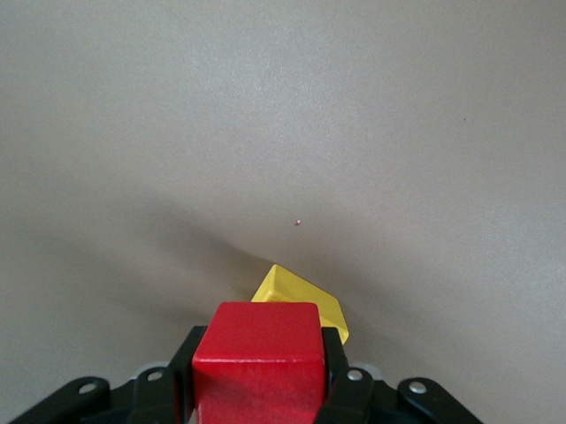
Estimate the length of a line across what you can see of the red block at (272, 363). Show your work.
Physical size ≈ 4.8 cm
Edge pixels: (192, 363), (324, 363)
Apparent size = 324 − 192 = 132 px
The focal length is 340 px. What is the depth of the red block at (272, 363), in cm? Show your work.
Distance = focal length × physical size ÷ apparent size = 340 × 4.8 ÷ 132 = 12.4 cm
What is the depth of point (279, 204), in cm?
21.6
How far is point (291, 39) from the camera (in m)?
0.202
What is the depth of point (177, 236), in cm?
22.0
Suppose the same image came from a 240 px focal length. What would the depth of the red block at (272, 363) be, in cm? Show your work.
Distance = focal length × physical size ÷ apparent size = 240 × 4.8 ÷ 132 = 8.7 cm
